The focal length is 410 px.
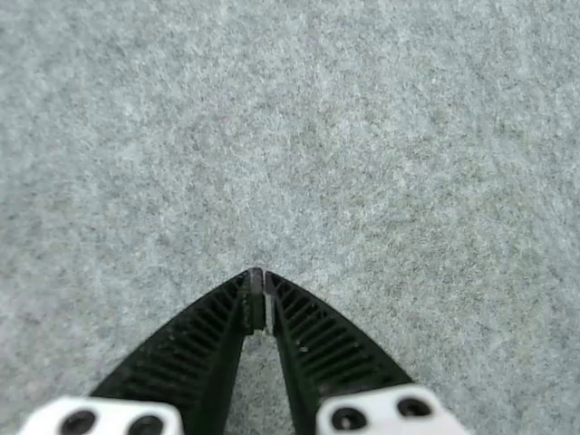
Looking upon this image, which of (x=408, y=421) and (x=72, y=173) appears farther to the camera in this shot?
(x=72, y=173)

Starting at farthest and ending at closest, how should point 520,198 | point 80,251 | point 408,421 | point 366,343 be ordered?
point 520,198 > point 80,251 > point 366,343 > point 408,421

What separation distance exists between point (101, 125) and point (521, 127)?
19.1cm

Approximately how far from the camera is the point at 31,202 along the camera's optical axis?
14.6cm

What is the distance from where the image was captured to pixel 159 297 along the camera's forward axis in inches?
5.92

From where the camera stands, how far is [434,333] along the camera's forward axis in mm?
171

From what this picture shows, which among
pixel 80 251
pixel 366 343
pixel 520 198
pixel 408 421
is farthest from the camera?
pixel 520 198

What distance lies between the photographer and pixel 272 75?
17.7cm

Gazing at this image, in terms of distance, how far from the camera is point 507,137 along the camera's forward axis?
198 millimetres

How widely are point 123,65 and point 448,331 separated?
171mm

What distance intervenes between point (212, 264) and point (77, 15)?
0.111 m

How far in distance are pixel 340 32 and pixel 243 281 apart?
127 mm

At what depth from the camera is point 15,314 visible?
139 millimetres

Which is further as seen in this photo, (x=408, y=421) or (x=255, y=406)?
(x=255, y=406)

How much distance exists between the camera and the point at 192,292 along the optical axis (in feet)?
0.503

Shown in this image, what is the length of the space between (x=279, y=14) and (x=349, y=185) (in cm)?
8.2

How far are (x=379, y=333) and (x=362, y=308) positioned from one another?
0.012 m

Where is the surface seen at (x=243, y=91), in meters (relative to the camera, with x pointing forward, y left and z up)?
(0.172, 0.014, 0.050)

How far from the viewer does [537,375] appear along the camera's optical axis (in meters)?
0.177

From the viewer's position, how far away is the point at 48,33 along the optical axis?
157 mm

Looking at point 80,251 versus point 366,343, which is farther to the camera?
point 80,251

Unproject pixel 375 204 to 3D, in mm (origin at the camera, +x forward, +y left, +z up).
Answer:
(177, -42, 3)

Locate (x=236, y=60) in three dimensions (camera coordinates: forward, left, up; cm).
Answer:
(17.4, 1.8, 6.4)
